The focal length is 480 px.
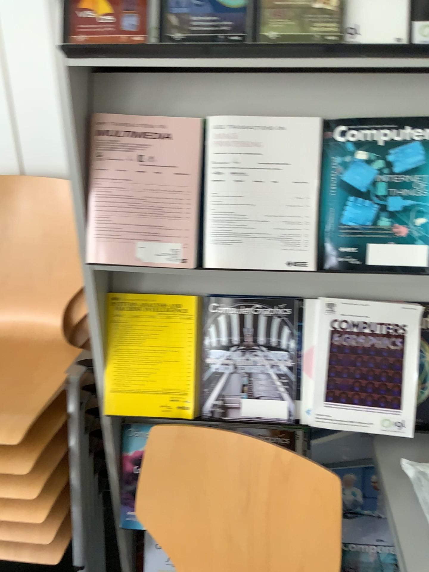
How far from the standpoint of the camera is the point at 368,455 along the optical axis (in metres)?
1.17

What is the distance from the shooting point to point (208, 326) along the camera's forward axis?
3.43 ft

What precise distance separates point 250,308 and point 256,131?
14.5 inches

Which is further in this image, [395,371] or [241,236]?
[395,371]

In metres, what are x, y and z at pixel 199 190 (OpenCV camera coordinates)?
(-0.03, -0.17, 0.88)

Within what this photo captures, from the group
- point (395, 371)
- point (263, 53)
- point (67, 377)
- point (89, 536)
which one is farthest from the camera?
point (89, 536)

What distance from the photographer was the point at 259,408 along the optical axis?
1.05m

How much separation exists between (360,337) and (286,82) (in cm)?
54

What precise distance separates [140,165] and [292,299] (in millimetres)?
424

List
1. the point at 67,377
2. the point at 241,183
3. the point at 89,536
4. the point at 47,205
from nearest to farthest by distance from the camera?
the point at 241,183 → the point at 67,377 → the point at 47,205 → the point at 89,536

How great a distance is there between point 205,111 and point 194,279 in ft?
1.17

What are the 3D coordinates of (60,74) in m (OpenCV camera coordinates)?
(-0.37, -0.49, 1.14)

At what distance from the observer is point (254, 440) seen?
970 mm

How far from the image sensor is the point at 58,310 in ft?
4.30

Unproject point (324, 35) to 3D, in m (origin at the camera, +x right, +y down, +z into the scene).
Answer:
(0.17, -0.37, 0.72)

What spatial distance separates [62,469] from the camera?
1.11 m

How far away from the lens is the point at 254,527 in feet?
3.20

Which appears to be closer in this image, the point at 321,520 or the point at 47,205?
the point at 321,520

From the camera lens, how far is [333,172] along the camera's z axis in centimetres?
88

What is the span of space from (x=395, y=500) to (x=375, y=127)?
0.71m

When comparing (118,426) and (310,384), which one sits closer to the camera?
(310,384)

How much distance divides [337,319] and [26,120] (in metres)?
0.94

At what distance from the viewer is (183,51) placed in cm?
74
